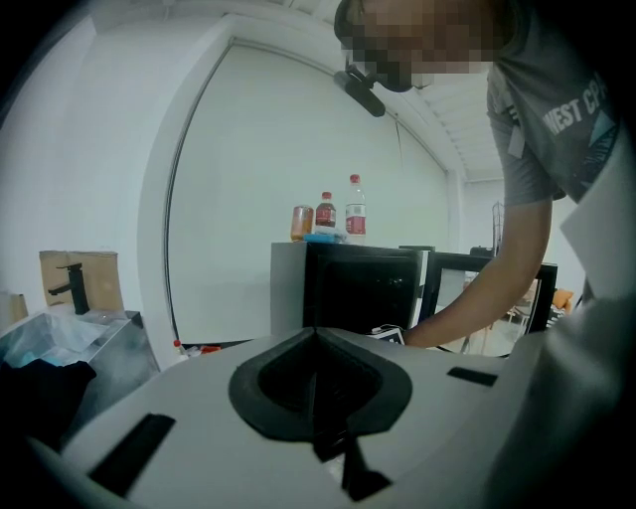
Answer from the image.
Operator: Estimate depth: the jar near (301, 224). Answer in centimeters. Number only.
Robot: 43.7
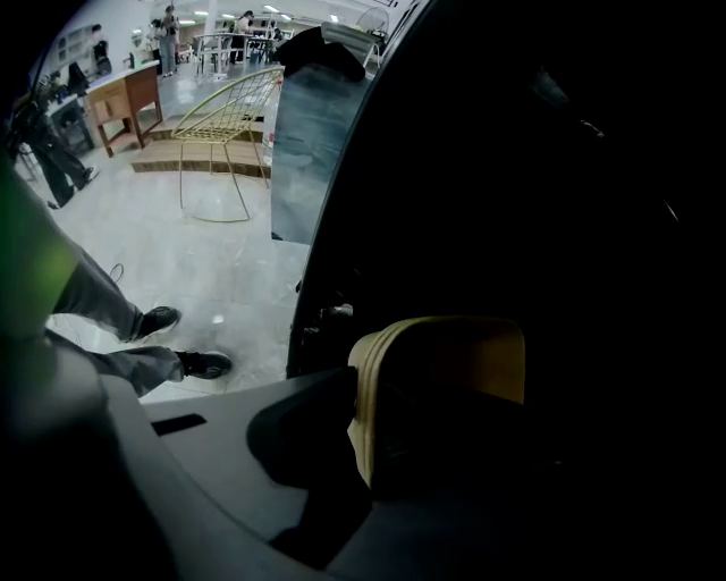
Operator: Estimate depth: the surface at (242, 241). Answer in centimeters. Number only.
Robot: 76.5
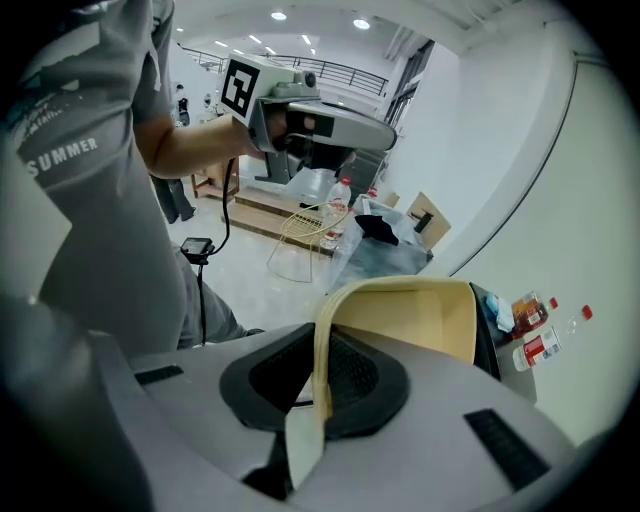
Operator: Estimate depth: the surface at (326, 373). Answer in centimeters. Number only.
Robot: 9.0
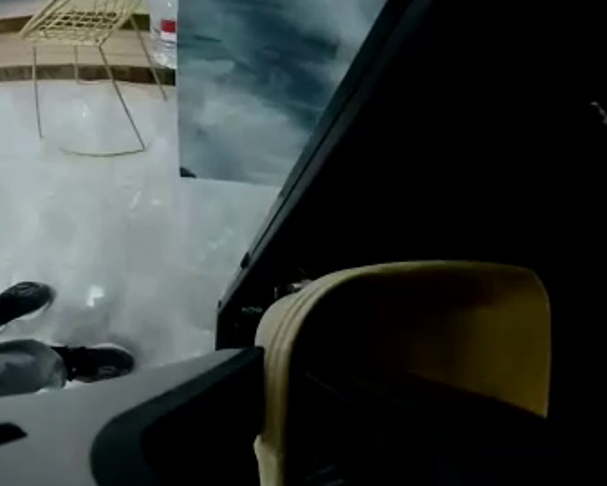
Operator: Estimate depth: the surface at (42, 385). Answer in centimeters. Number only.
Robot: 39.8
